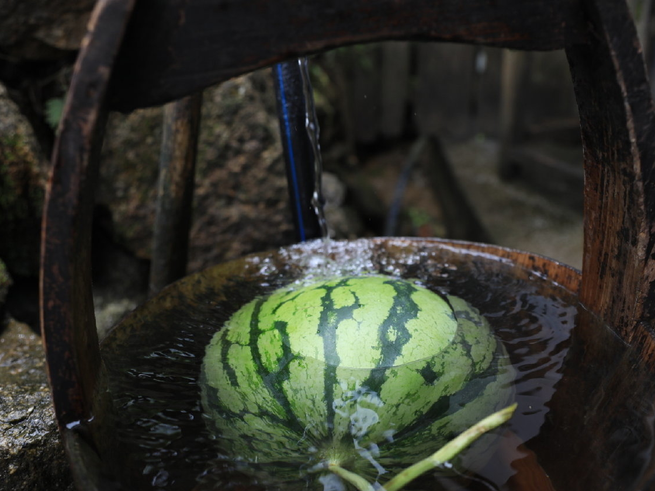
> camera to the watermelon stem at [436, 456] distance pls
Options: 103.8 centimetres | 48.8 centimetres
48.8 centimetres
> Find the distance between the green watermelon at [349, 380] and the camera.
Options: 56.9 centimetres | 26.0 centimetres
56.9 centimetres
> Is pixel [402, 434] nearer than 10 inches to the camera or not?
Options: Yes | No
No
